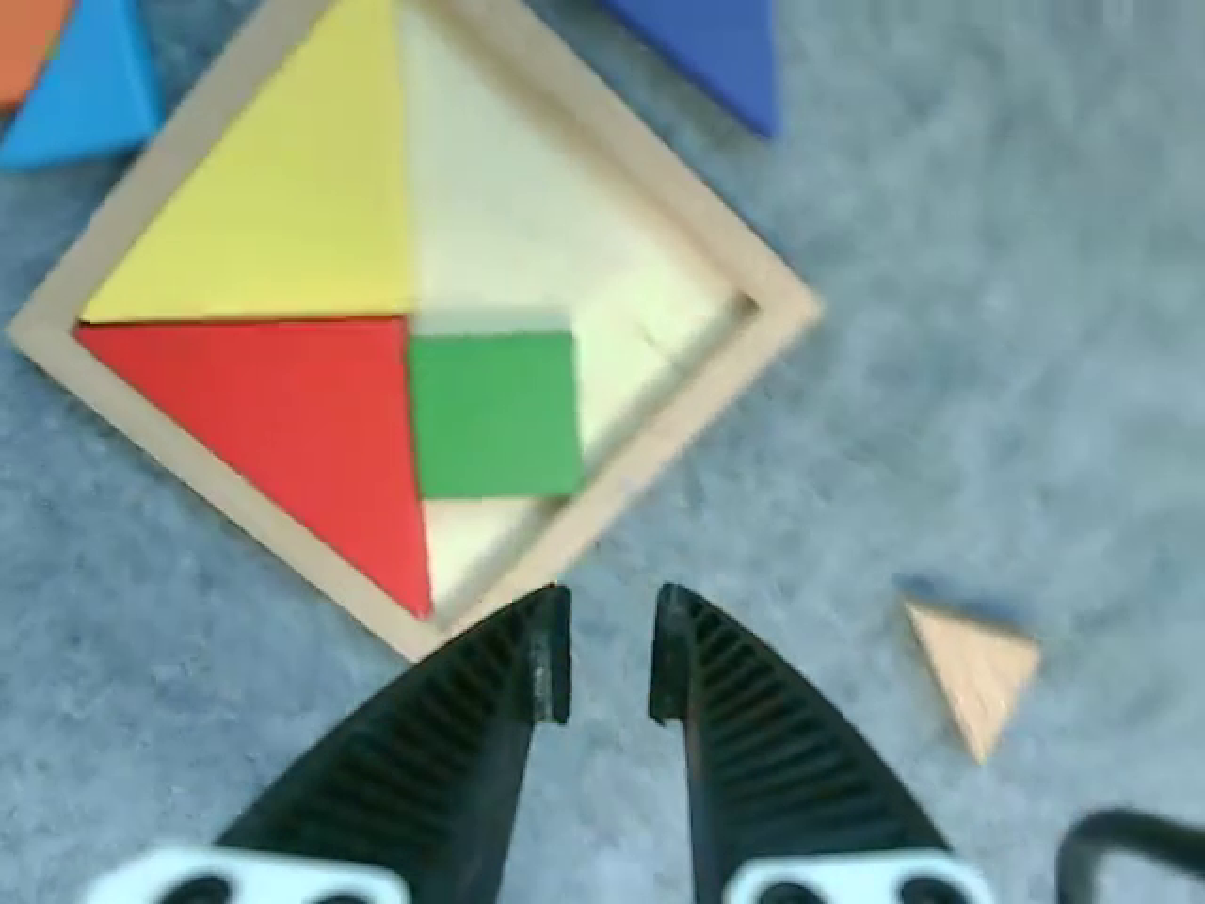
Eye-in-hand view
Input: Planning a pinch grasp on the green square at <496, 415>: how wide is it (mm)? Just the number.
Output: 35
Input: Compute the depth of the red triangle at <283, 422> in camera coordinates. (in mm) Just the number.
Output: 179
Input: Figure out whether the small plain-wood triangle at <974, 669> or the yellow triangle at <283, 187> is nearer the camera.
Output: yellow triangle
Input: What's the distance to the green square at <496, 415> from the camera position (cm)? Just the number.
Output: 17.8
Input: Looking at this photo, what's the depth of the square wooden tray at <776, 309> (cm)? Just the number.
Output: 17.7
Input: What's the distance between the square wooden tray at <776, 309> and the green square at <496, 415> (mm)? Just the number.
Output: 63
